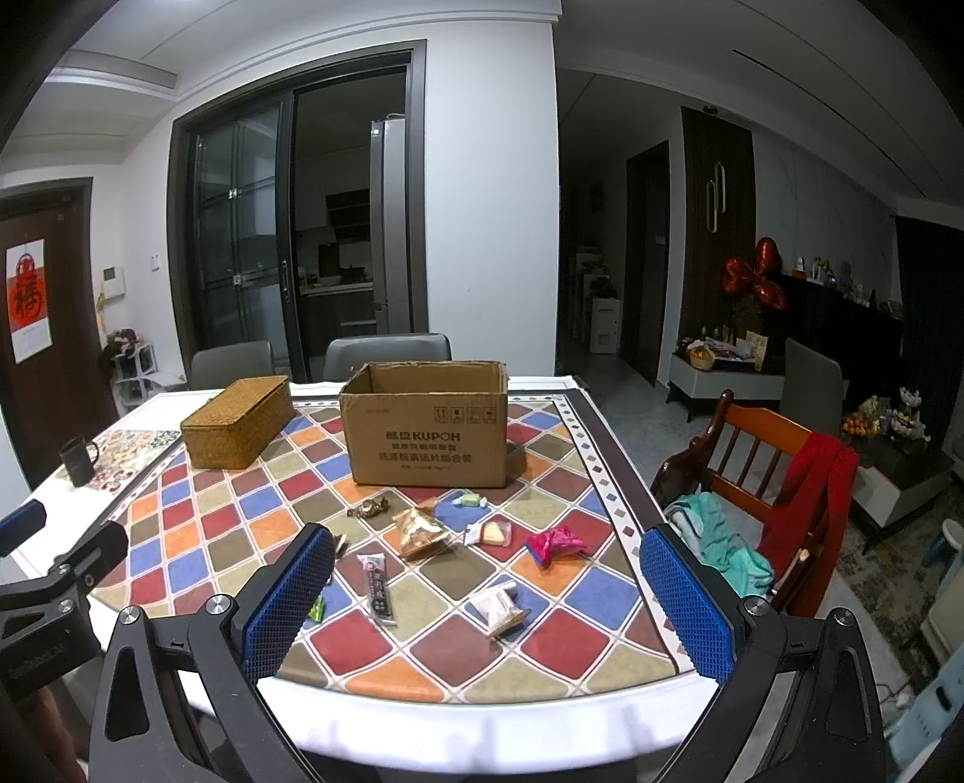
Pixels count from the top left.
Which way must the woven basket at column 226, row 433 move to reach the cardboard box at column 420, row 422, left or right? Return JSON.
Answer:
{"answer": "right"}
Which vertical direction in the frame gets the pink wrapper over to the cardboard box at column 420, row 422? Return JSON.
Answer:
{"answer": "up"}
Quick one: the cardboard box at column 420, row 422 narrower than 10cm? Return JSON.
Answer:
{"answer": false}
